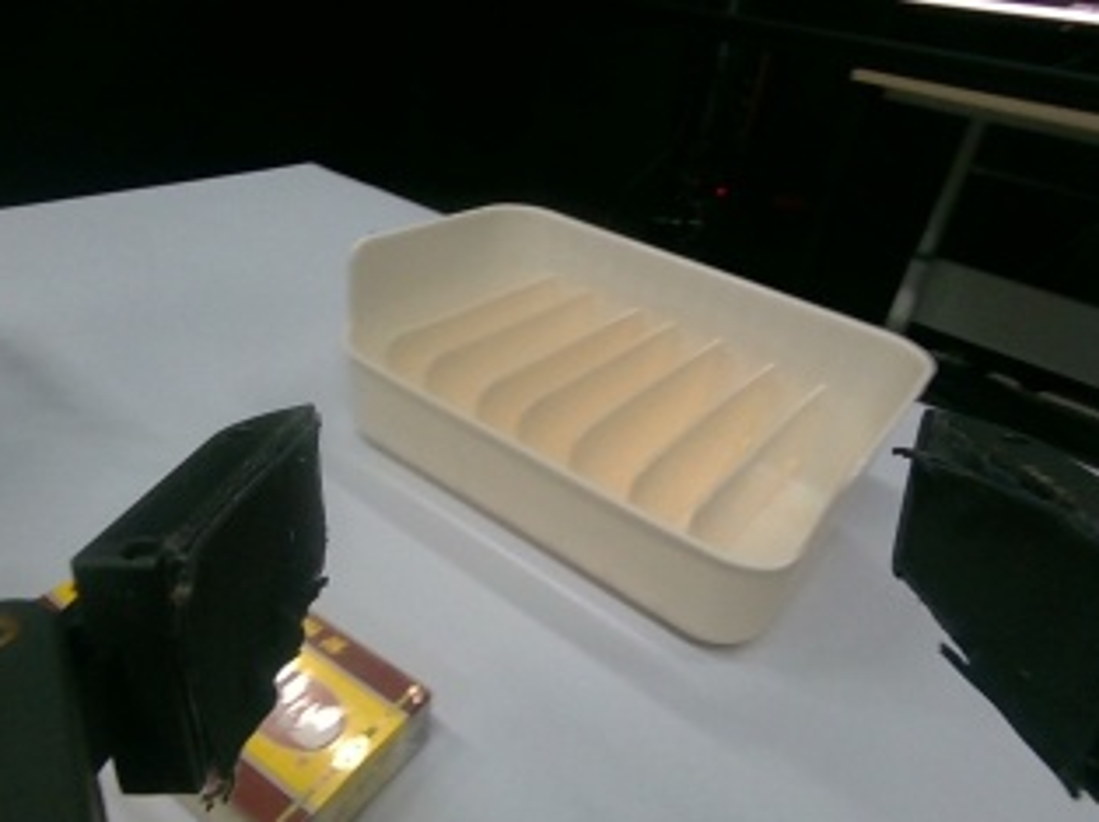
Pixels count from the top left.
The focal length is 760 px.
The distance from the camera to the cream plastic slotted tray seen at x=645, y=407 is 32.4 cm.
